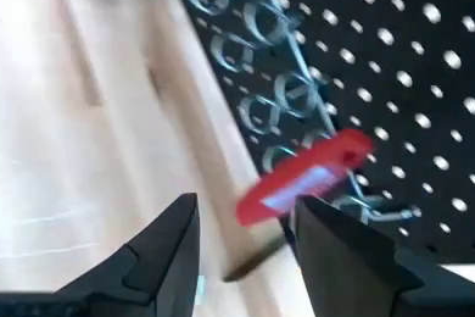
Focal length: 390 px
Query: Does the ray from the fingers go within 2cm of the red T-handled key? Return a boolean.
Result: False
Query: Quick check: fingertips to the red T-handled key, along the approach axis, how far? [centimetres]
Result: 7.1cm
